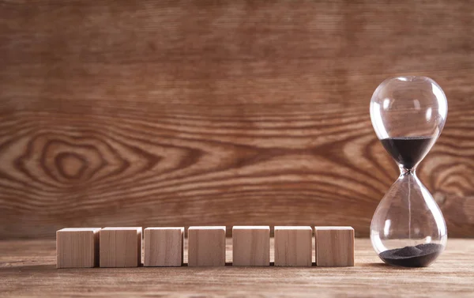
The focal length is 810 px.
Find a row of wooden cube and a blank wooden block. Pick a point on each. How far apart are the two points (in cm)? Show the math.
Row of wooden cube: pixel (203, 245), depth ≈ 61.4 cm
Blank wooden block: pixel (77, 247), depth ≈ 61.0 cm
Offset across the image ≈ 9.5 cm
Depth offset = 61.4 - 61.0 = 0.4 cm
Total distance = sqrt(offset across the image^2 + depth offset^2) = sqrt(9.5^2 + 0.4^2) = 9.5 cm
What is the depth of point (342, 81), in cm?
78.5
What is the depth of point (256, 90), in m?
0.786
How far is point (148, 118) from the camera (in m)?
0.788
